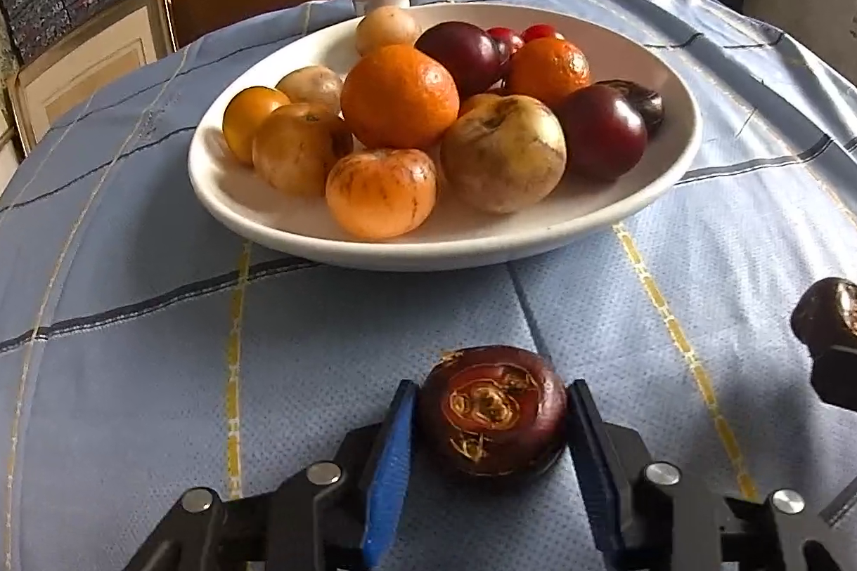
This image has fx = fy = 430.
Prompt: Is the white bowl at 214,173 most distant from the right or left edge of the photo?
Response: right

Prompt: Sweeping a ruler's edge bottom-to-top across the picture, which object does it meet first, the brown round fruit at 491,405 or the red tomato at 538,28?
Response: the brown round fruit

